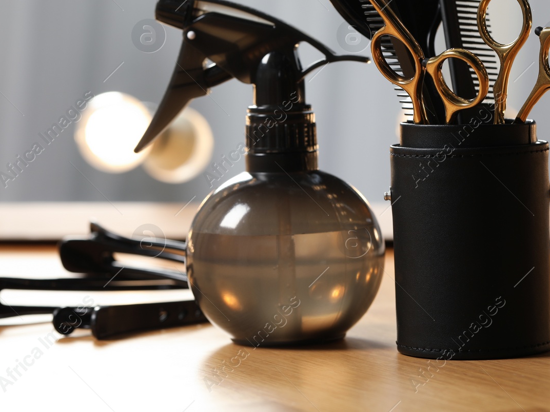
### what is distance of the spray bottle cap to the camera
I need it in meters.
Roughly 0.56 meters from the viewpoint.

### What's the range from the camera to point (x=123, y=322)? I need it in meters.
Looks like 0.59 meters.

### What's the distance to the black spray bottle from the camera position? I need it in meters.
0.53 meters.

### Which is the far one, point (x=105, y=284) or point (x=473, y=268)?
Looks like point (x=105, y=284).

